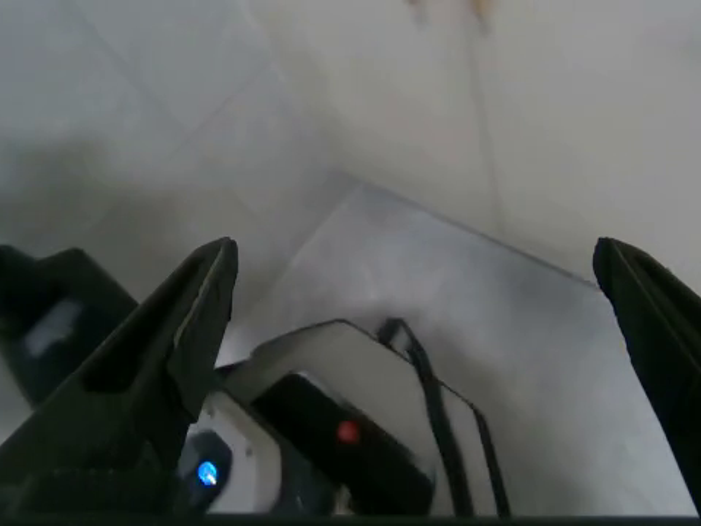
Q1. Need the closer of the surface at (301, 240) and the surface at (41, 114) to the camera.
A1. the surface at (41, 114)

Q2. I'd like to know which is nearer the camera: the surface at (259, 329) or the surface at (611, 452).
A2. the surface at (611, 452)

Q3. Is distance camera to the surface at (457, 363) smaller than 63 cm?
A3. no

Q4. How far is the surface at (535, 142) from me, looking through this camera, in cm?
A4. 54.8 cm

Q5. camera to the surface at (482, 158) distance pls
Report lengths in cm.
A5. 66.1 cm

